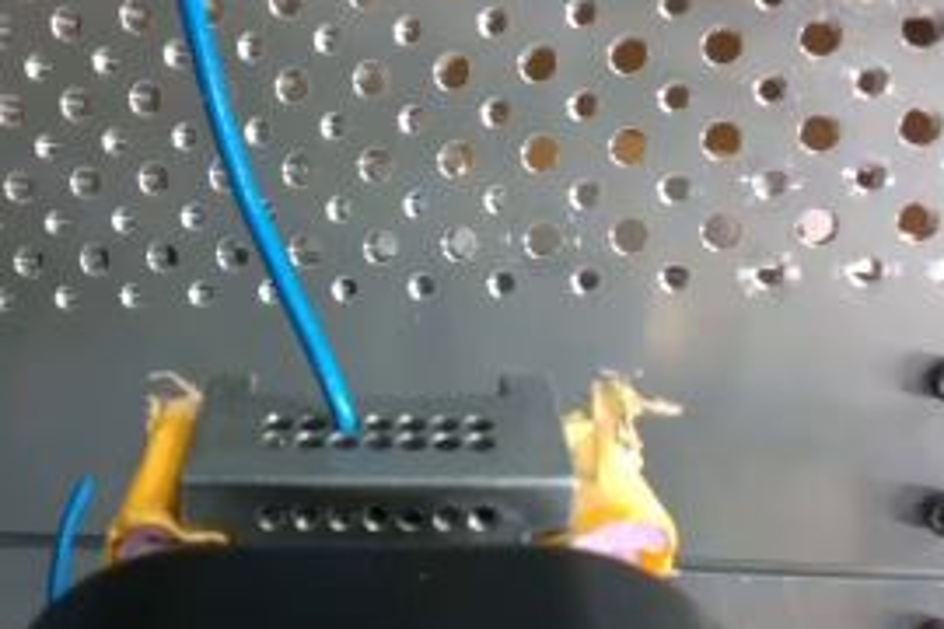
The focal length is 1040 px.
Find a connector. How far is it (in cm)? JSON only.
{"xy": [365, 487], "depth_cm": 11.1}
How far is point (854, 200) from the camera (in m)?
0.229
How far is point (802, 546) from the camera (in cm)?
24.6
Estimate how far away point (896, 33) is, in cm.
22.1
